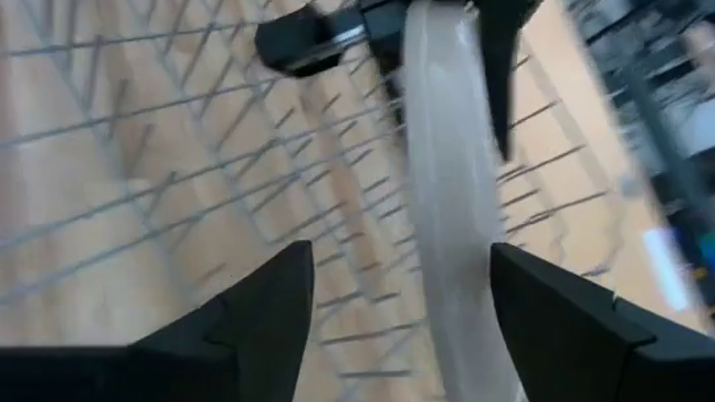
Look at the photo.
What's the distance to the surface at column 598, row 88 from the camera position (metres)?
1.08
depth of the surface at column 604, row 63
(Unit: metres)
2.45
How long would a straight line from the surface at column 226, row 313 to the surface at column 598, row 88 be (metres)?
1.25
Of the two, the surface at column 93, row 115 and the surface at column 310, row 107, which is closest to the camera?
surface at column 93, row 115
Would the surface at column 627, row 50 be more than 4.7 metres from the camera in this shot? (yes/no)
No
